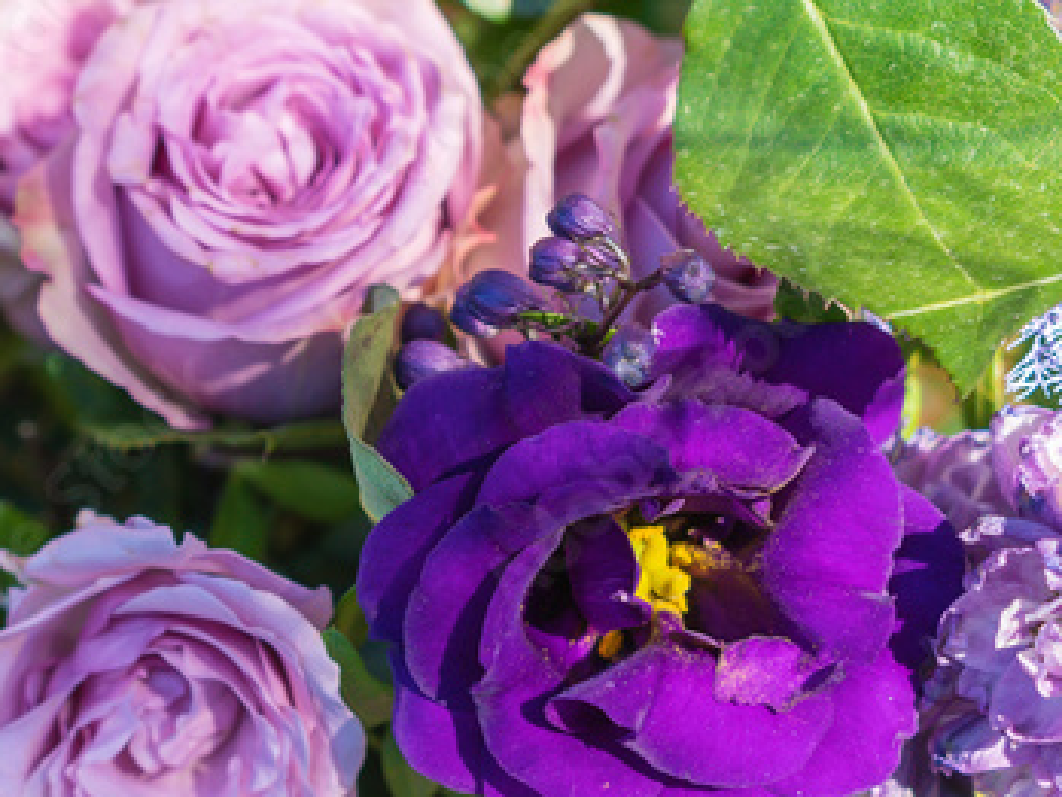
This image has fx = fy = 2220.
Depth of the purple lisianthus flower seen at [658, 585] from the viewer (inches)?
9.7 inches

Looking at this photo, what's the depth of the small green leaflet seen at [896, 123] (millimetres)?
250 millimetres

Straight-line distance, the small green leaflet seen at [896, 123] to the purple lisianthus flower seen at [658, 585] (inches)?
2.3 inches

